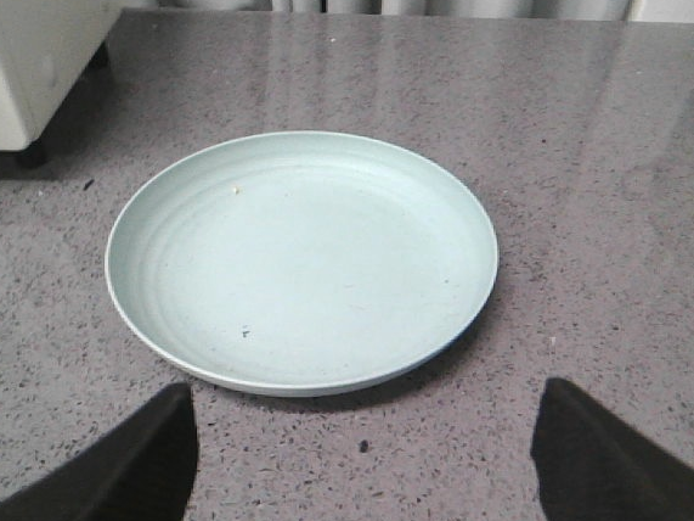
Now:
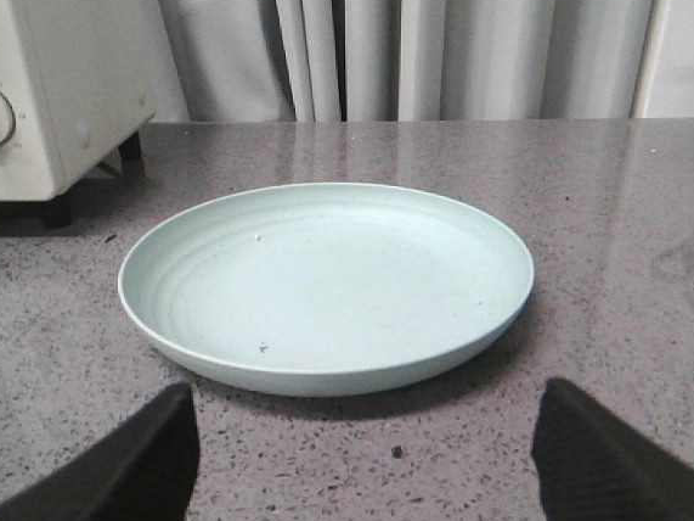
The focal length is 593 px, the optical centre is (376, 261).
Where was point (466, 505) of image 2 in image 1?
[418, 500]
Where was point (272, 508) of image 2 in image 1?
[257, 502]
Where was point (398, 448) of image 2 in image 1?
[364, 442]
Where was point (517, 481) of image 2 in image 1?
[462, 476]
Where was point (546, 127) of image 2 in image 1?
[535, 31]
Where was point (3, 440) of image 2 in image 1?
[16, 431]
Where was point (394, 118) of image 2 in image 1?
[377, 10]
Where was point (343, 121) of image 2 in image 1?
[322, 11]
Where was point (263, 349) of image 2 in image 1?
[245, 334]
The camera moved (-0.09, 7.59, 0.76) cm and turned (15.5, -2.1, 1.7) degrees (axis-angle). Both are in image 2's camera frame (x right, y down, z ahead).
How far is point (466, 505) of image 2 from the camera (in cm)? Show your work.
Same point in image 1: (418, 500)
Lens distortion: small
With the camera's turn undone = (418, 500) rotated by (-15.5, 2.1, -1.7) degrees = (460, 715)
Disparity in y = 715 - 505 = 210 px
Pixels from centre = 715 - 261 = 454 px
Depth = (focal length * move down - pixels from centre * move ahead) / disparity = (593 * 7.59 - 454 * 0.76) / 210 = (4500.87 - 345.04) / 210 = 4155.83 / 210 = 19.8 cm
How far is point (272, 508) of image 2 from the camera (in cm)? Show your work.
Same point in image 1: (257, 502)
Lens distortion: small
With the camera's turn undone = (257, 502) rotated by (-15.5, 2.1, -1.7) degrees = (272, 719)
Disparity in y = 719 - 508 = 211 px
Pixels from centre = 719 - 261 = 458 px
Depth = (focal length * move down - pixels from centre * move ahead) / disparity = (593 * 7.59 - 458 * 0.76) / 211 = (4500.87 - 348.08) / 211 = 4152.79 / 211 = 19.7 cm
